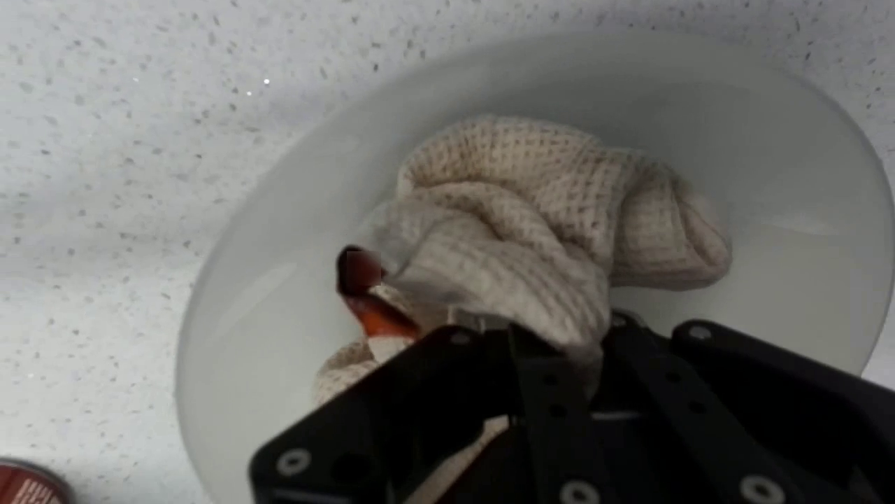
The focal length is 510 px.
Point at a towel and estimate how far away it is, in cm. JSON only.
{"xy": [535, 215], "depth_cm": 14.0}
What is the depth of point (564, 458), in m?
0.08
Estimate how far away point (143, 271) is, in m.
0.20
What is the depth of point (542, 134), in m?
0.15
